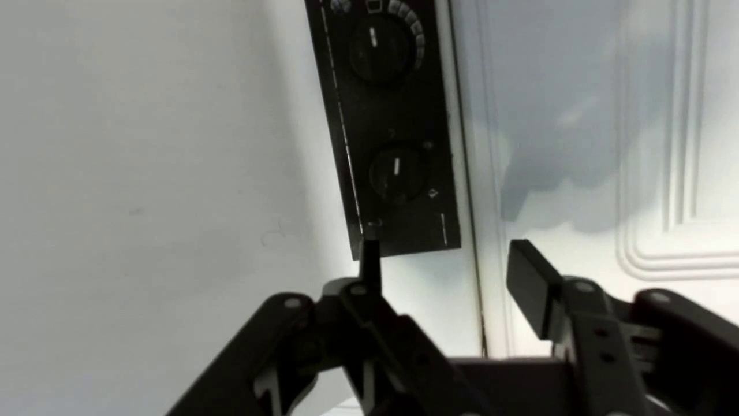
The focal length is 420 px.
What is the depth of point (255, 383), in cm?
8.8
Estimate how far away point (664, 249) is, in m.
0.182
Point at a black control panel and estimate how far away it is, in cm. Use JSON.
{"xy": [404, 110], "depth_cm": 17.4}
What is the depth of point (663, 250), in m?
0.182
